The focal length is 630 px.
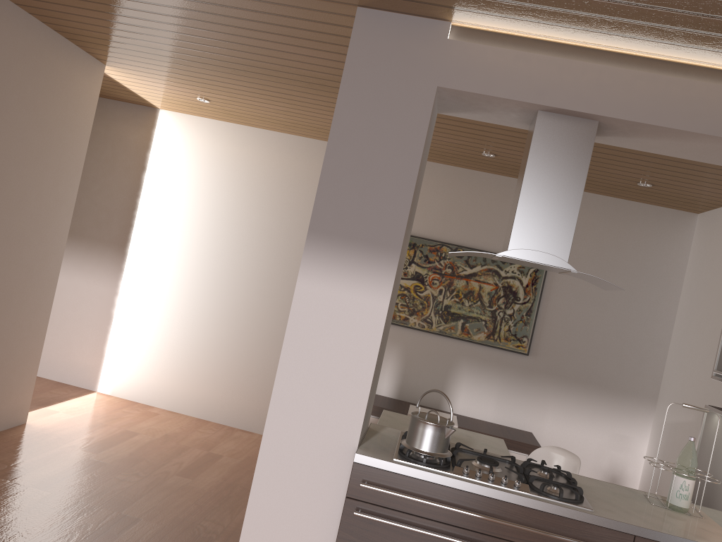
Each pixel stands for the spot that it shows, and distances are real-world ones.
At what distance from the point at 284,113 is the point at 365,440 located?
2995mm

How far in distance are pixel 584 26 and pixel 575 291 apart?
10.9 ft

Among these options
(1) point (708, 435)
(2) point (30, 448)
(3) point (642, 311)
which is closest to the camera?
(1) point (708, 435)

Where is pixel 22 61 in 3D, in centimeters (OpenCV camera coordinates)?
(-205, -127, 378)

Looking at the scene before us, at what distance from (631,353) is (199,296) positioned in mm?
3806

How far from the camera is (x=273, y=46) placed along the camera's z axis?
3.37 m

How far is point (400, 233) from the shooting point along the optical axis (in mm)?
2576

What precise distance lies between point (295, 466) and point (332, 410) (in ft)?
0.93

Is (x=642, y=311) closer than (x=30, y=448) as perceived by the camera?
No

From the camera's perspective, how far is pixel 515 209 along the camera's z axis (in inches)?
104

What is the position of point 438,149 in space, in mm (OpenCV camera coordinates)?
(620, -962, 4975)

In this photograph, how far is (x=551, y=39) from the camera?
2.54 m

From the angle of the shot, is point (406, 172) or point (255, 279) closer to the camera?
point (406, 172)

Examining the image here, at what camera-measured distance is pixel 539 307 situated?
210 inches

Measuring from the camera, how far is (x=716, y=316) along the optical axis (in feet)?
14.7

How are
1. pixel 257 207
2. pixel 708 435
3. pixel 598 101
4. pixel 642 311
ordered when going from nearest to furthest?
1. pixel 598 101
2. pixel 708 435
3. pixel 642 311
4. pixel 257 207

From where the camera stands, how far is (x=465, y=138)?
443 cm

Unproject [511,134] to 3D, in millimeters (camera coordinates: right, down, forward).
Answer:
(978, -886, 4061)

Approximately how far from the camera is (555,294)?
17.5 feet

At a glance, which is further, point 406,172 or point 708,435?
point 708,435

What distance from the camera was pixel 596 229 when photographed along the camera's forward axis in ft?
17.4

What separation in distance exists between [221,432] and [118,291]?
166 cm

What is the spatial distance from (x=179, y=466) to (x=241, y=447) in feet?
2.62
